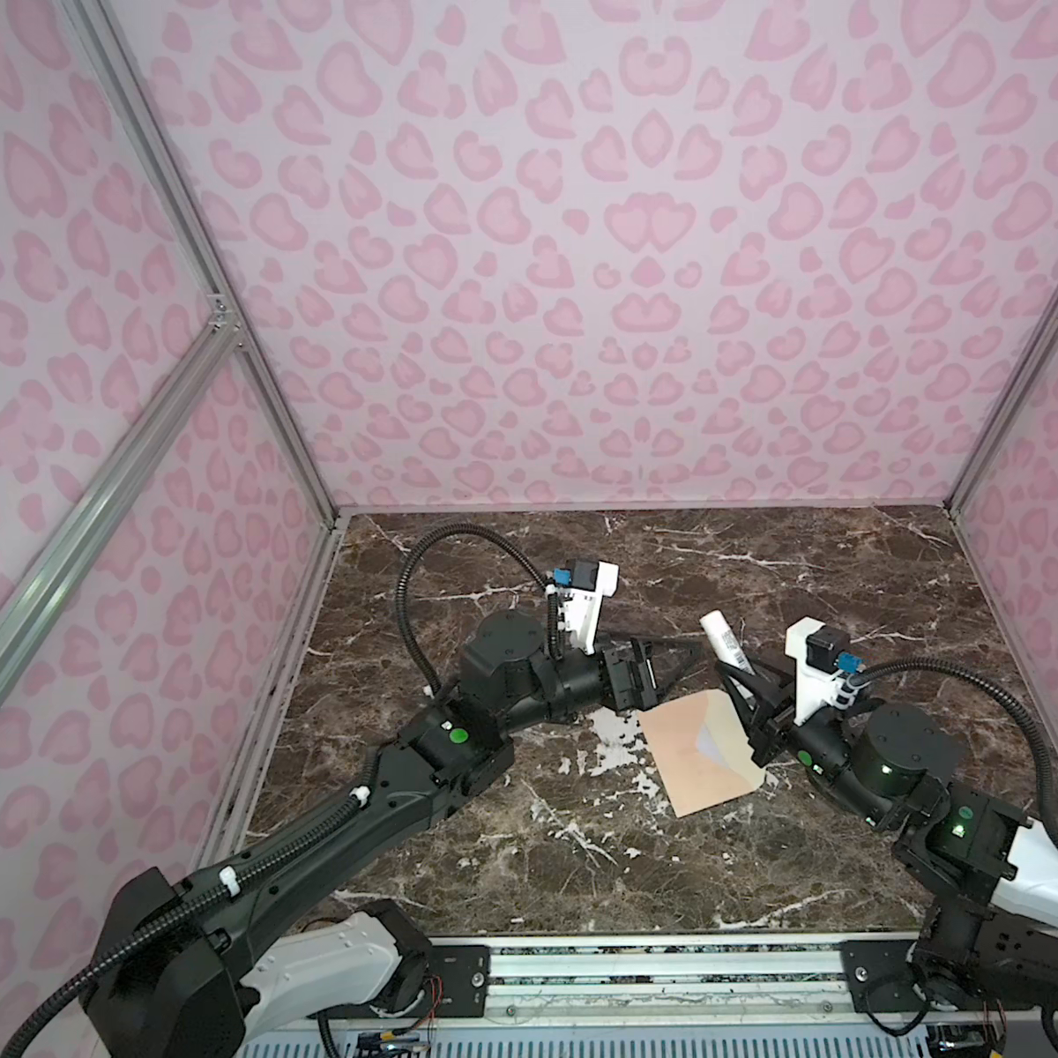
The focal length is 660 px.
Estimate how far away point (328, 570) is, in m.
1.17
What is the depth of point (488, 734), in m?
0.59
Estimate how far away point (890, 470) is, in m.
1.22
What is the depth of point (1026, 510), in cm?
108.9
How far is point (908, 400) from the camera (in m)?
1.10
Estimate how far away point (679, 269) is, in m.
0.94
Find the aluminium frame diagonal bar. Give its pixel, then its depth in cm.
(196, 369), 85.4 cm
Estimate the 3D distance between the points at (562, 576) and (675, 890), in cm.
44.5
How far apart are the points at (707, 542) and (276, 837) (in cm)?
85.5
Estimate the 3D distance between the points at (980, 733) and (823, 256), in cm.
71.4
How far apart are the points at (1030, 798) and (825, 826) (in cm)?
28.3
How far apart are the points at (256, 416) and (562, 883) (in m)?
0.84
